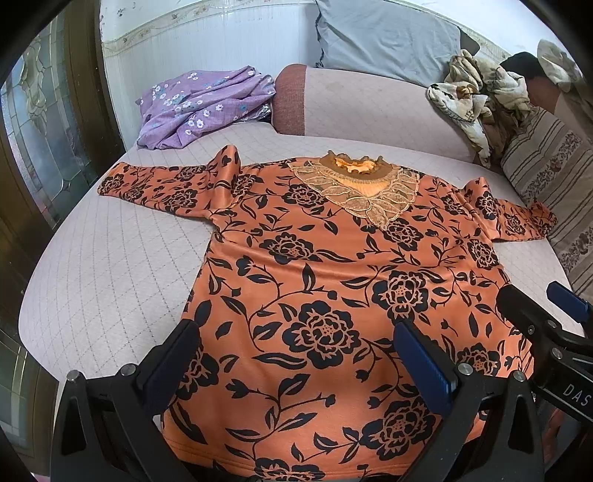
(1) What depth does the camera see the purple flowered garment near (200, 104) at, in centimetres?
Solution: Approximately 52.4 centimeters.
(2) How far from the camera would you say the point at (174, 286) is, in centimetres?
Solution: Approximately 25.2 centimeters.
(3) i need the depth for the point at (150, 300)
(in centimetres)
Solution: Approximately 23.5 centimeters.
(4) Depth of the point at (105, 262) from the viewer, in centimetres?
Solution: Approximately 27.2 centimeters.
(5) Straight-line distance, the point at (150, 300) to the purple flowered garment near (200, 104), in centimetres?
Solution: Approximately 58.2 centimeters.
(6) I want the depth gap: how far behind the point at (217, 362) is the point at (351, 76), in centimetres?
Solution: Approximately 35.0 centimeters.
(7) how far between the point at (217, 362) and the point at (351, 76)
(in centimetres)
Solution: Approximately 78.6 centimeters.
